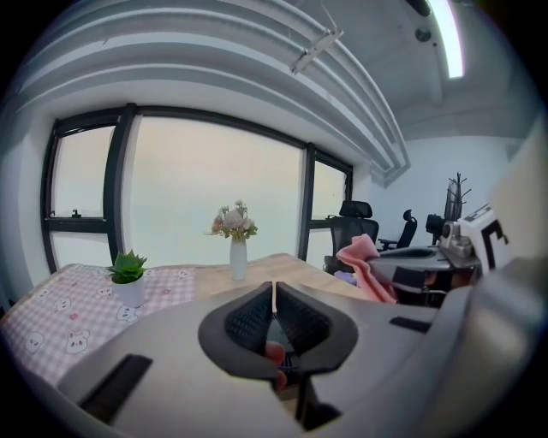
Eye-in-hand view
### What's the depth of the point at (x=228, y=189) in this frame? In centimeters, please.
Approximately 101.9 centimeters.

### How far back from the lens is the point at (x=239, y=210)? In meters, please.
Roughly 0.492 meters.

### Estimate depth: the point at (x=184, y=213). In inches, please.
The point at (x=184, y=213) sits about 34.9 inches away.

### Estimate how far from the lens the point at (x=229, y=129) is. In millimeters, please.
I'd estimate 944 millimeters.

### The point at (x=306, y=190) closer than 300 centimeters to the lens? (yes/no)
Yes.

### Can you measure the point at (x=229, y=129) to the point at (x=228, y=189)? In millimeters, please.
roughly 526 millimeters

